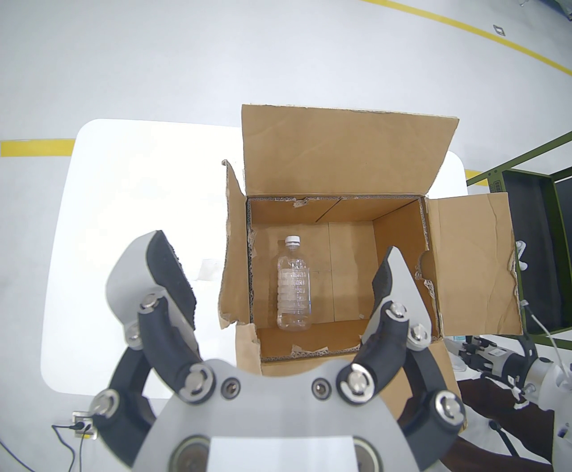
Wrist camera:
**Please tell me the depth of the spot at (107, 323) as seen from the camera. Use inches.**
16.0

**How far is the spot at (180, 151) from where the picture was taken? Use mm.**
482

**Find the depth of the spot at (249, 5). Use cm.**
130.9

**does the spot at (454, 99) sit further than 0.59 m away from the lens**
Yep

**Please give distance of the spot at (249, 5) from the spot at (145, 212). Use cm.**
172.5

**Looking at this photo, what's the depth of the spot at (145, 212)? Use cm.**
45.1

